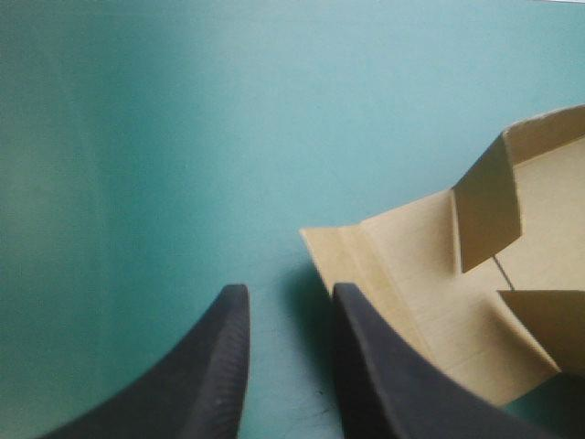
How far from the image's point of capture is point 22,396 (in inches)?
12.33

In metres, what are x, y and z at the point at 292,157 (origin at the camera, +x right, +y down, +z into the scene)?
(0.003, -0.037, 0.423)

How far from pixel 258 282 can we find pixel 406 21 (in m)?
0.35

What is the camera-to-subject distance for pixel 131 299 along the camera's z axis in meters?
0.35

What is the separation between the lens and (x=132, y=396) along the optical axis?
6.9cm

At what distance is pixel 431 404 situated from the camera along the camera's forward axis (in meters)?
0.07

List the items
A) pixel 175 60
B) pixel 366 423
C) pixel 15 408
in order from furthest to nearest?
pixel 175 60 > pixel 15 408 > pixel 366 423

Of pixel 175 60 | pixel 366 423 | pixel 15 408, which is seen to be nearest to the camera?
pixel 366 423

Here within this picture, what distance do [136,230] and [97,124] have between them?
0.11 m

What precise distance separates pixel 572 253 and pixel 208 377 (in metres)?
0.42

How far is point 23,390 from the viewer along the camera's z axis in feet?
1.03

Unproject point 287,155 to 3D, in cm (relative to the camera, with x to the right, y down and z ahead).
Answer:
(-0.1, -3.9, 42.3)

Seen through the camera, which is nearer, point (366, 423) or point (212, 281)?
point (366, 423)

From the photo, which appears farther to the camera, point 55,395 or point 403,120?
point 403,120

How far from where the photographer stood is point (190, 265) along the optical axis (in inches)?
14.44

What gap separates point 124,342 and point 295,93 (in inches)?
10.82

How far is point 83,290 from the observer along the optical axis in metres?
0.35

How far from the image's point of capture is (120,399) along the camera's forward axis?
0.07 meters

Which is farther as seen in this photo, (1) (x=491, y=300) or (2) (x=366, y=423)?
(1) (x=491, y=300)

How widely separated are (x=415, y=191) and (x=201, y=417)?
38.5 centimetres

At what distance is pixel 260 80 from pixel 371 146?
0.426 ft

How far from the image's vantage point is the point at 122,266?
359mm

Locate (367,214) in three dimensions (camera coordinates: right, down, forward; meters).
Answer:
(0.071, 0.016, 0.407)
